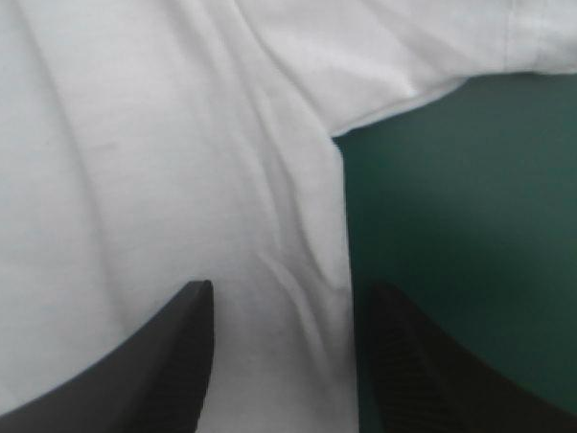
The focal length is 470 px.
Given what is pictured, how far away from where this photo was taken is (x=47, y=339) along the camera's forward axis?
13.6 centimetres

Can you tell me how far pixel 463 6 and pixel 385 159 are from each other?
0.038m

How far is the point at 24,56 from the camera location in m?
0.116

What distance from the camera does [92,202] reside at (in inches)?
4.96

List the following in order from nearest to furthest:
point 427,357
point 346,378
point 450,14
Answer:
point 427,357, point 450,14, point 346,378

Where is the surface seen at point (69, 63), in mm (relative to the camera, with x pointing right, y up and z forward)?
(-54, 38, 115)

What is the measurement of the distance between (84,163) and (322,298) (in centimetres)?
7.2

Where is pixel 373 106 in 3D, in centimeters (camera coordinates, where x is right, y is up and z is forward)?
(2.0, 2.7, 11.3)

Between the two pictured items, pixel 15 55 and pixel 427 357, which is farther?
pixel 15 55

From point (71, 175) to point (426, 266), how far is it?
3.73 inches

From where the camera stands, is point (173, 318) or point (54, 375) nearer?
point (173, 318)

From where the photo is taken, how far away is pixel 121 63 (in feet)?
0.375

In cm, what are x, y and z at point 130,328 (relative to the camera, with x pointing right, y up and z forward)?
(-4.4, -3.1, 13.3)

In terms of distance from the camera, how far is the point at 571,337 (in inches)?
4.83

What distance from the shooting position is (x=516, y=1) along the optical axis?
0.344ft

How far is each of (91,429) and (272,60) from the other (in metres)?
0.085

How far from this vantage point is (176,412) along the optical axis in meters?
0.091

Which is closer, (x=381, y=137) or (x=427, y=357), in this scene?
(x=427, y=357)

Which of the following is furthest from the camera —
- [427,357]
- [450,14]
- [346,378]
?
[346,378]

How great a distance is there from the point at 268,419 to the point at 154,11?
0.112 m

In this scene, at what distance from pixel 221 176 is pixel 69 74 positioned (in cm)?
4.5

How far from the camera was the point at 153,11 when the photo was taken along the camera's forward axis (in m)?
0.111

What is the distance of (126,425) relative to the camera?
0.209ft
